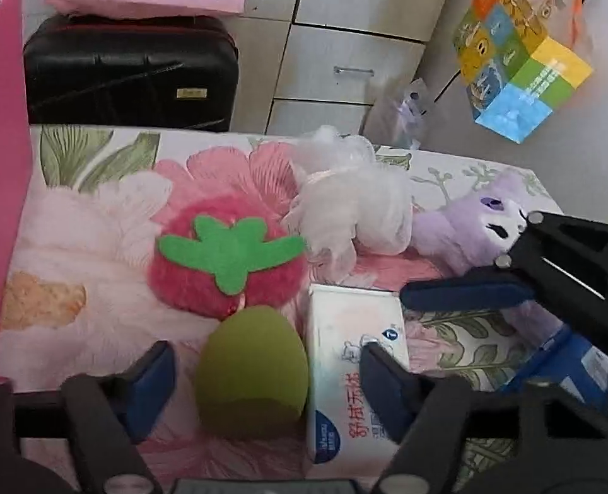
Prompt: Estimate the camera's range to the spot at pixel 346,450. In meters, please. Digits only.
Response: 0.152

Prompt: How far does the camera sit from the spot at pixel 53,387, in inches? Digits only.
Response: 6.1

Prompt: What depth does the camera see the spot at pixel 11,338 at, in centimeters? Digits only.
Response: 16.2

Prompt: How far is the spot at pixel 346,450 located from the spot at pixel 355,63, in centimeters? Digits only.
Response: 98.5

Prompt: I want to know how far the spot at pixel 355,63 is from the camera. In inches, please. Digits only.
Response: 39.5

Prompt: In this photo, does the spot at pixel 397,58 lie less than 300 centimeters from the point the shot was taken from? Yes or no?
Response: yes

